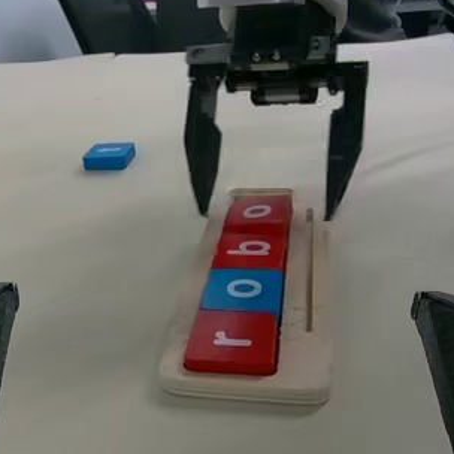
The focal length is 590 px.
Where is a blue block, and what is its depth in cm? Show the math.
Position in the image: (232, 290)
Edges: (207, 288), (281, 292)
Size in the image = sqrt((281 - 207)^2 + (292 - 288)^2) = 74 px
Actual size ≈ 3.2 cm
Depth = focal length * actual size / size in the image = 590 * 3.2 / 74 = 25.5 cm
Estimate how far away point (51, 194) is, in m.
0.410
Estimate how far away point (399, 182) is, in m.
0.360
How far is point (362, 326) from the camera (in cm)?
24.5
